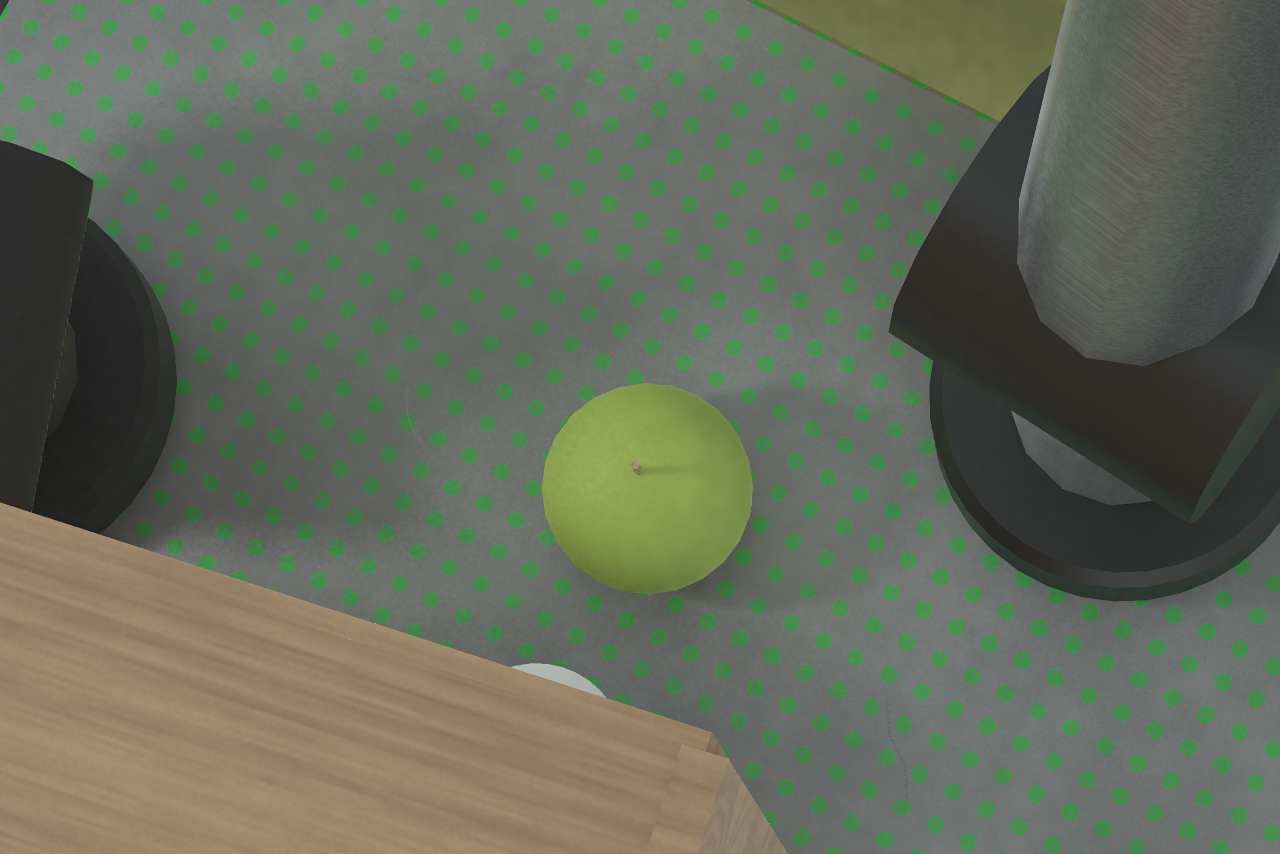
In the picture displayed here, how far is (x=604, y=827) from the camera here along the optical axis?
787 millimetres

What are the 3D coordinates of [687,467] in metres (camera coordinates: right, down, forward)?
(0.014, 0.012, 1.383)

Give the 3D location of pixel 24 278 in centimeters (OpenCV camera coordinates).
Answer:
(-17.8, -4.3, 133.9)

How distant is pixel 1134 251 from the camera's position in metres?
1.148

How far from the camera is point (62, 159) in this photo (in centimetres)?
147.9

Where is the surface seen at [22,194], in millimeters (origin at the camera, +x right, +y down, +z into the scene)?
(-178, -67, 1339)

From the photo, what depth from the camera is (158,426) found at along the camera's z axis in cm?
143.9

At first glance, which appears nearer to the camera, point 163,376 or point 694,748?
point 694,748

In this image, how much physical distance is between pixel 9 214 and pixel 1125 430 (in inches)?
13.16

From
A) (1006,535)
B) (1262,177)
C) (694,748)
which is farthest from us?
(1006,535)

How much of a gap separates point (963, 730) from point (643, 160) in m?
0.207

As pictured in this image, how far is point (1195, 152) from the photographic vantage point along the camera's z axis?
1087 mm

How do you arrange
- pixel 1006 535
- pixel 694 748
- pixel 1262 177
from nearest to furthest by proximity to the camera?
pixel 694 748
pixel 1262 177
pixel 1006 535

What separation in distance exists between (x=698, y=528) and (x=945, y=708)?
10.0 centimetres

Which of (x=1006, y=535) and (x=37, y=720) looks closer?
(x=37, y=720)

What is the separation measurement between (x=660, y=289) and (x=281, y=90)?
0.455ft

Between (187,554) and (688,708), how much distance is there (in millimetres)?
165

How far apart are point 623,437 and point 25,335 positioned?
181 millimetres

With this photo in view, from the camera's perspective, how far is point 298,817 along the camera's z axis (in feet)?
2.598

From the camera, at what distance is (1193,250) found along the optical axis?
1142 mm

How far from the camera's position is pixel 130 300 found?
1431 millimetres

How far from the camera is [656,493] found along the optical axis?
1.381 m
